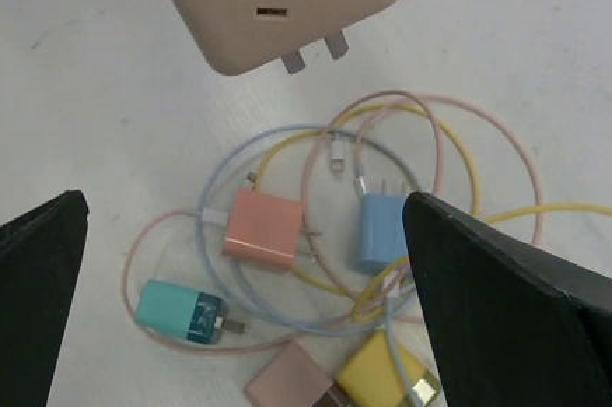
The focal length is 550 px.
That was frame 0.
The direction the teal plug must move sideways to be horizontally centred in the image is right.
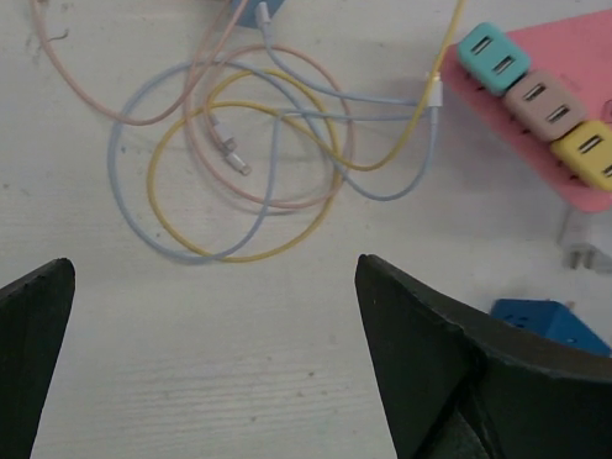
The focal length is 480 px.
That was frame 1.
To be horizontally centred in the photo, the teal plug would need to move left.
